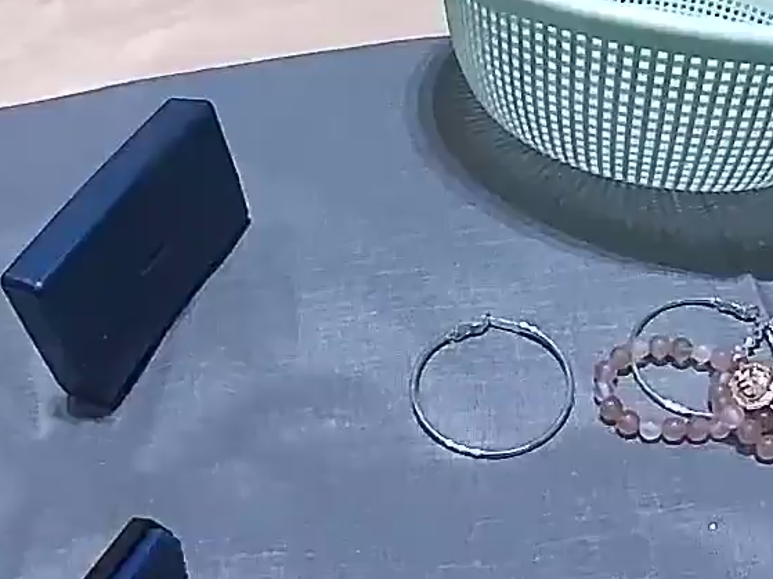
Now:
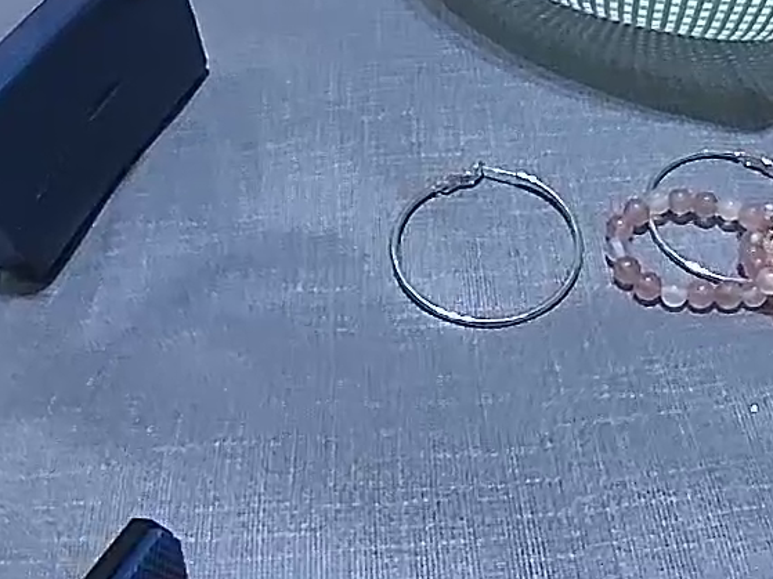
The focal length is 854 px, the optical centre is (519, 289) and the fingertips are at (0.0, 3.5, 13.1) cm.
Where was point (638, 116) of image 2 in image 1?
[626, 267]
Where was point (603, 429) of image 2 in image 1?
[583, 545]
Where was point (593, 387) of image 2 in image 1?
[577, 510]
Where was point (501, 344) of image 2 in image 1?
[502, 473]
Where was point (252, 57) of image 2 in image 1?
[286, 210]
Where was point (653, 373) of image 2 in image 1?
[629, 497]
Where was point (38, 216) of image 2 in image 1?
[103, 353]
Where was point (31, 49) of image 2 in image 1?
[97, 210]
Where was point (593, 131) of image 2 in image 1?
[587, 283]
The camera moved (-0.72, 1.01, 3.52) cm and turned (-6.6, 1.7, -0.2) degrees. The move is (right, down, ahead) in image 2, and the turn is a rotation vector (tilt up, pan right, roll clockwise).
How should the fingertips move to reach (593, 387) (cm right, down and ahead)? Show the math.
Match in image 1: (577, 510)
Lens distortion: small
Without the rotation = (577, 510) rotated by (6.6, -1.7, 0.2) degrees = (550, 408)
Parallax in x = 550 - 593 = -43 px
Pixels from centre = 550 - 519 = 31 px
Depth = (focal length * move right - pixels from centre * move ahead) / parallax = (854 * (-0.72) - 31 * 3.52) / (-43) = (-614.88 - 109.12) / (-43) = -724 / (-43) = 16.8 cm
Right of the camera = (x - centre x) * depth / focal length = (593 - 519) * 16.8 / 854 = 1.5 cm
Down from the camera = (y - centre y) * depth / focal length = (387 - 289) * 16.8 / 854 = 1.9 cm
Offset = (right, down, depth) - fingertips = (1.5, 1.9, 16.8) - (0.0, 3.5, 13.1) = (1.5, -1.6, 3.7) cm
Between the fingers? no
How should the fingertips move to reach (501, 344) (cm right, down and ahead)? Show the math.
Match in image 1: (502, 473)
Lens distortion: too large to triangulate
Estimated depth: about 17.9 cm
Right of the camera = (x - centre x) * depth / focal length = (501 - 519) * 17.9 / 854 = -0.4 cm
Down from the camera = (y - centre y) * depth / focal length = (344 - 289) * 17.9 / 854 = 1.2 cm
Offset = (right, down, depth) - fingertips = (-0.4, 1.2, 17.9) - (0.0, 3.5, 13.1) = (-0.4, -2.3, 4.8) cm
Between the fingers? no
